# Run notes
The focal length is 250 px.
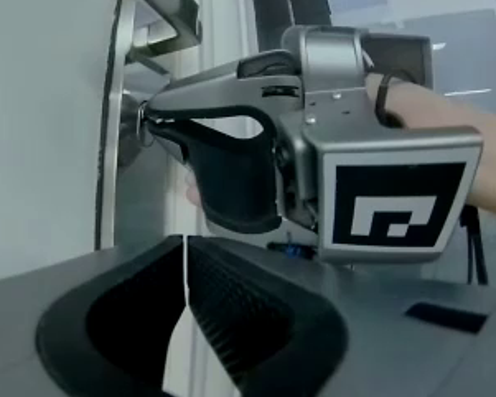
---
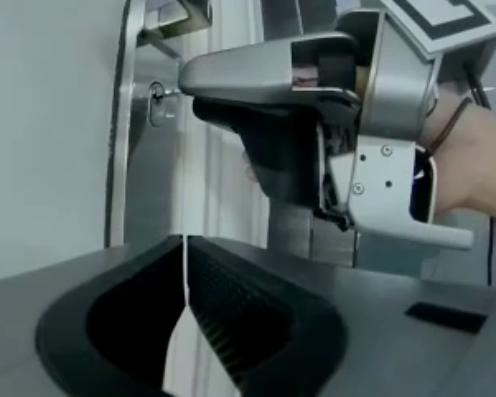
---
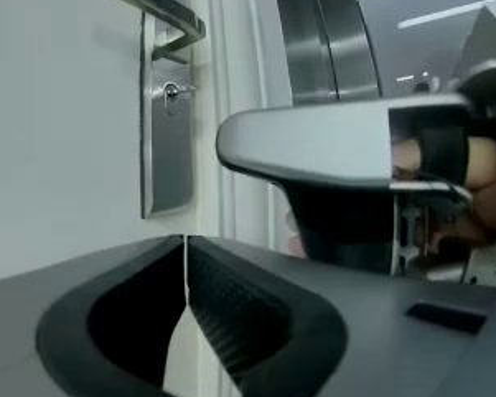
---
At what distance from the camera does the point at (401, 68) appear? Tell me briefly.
It's about 51.5 centimeters away.
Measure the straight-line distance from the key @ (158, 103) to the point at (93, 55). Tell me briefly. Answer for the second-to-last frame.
~6.6 centimeters
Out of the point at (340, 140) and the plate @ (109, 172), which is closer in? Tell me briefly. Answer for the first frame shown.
Going with the point at (340, 140).
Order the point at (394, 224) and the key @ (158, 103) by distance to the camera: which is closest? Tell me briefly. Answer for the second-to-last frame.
Pretty sure it's the point at (394, 224).
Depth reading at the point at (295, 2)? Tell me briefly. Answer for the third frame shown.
About 51.5 centimeters.
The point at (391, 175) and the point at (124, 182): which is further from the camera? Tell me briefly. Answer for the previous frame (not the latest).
It's the point at (124, 182).
